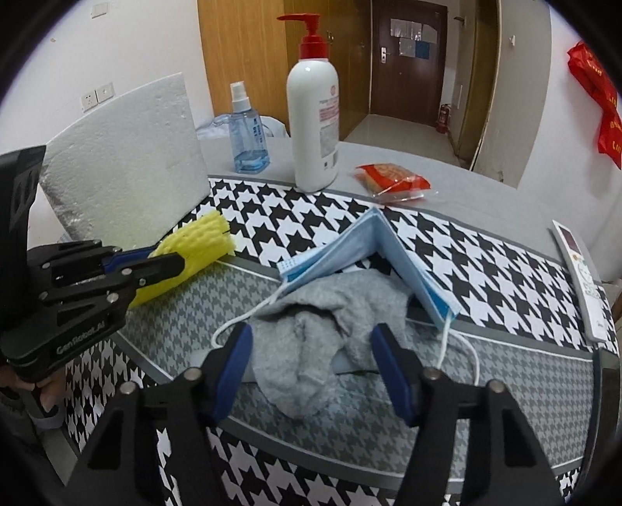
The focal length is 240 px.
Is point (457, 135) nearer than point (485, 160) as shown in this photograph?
No

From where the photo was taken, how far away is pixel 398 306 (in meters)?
0.141

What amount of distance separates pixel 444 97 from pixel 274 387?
3.804 meters

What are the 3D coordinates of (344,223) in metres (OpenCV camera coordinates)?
(0.031, -0.039, 0.222)

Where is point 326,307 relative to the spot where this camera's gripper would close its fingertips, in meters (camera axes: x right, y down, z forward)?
(0.007, -0.013, 0.002)

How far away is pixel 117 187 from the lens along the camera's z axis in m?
0.154

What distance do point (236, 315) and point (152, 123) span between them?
195 millimetres

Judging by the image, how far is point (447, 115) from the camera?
2407mm

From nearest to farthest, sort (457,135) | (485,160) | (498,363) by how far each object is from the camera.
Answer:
1. (498,363)
2. (485,160)
3. (457,135)

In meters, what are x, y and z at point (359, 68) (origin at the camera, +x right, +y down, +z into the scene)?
(0.558, -2.280, 2.034)

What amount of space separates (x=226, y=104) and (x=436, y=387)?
1676mm

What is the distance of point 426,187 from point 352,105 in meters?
2.594

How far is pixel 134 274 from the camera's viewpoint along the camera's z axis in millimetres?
123

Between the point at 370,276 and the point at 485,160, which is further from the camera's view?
the point at 485,160

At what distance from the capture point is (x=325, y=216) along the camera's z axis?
230mm

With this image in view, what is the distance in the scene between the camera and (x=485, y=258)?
0.615 ft

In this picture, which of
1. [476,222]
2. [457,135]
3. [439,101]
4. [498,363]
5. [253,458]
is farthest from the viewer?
[439,101]

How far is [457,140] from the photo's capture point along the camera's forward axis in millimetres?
2038

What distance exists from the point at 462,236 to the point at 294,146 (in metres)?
0.195

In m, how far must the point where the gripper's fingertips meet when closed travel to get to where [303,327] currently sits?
0.006

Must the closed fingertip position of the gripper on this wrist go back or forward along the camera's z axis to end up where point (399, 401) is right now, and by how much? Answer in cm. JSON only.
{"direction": "back", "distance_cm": 5.8}

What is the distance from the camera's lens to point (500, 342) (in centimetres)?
13.3

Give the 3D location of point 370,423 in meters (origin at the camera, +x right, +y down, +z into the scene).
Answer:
(0.034, 0.091, 0.113)

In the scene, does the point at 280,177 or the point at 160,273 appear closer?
the point at 160,273

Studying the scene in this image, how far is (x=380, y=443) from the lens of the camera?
4.07 inches

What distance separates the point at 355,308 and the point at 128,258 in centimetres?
15.8

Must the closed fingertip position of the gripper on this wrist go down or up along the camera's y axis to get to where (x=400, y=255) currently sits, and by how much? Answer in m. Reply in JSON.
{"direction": "up", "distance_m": 0.043}
